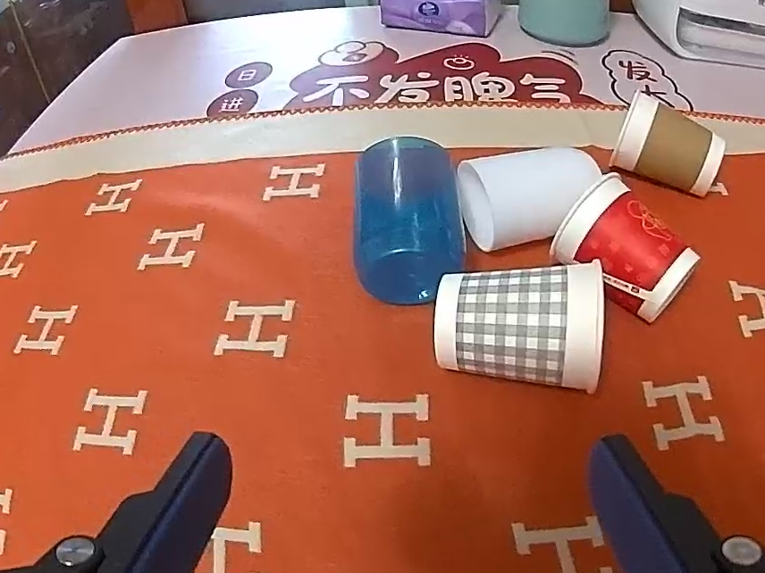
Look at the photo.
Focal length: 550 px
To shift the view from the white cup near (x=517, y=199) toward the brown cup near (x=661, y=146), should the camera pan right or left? right
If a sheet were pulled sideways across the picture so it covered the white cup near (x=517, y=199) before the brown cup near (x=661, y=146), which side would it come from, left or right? left
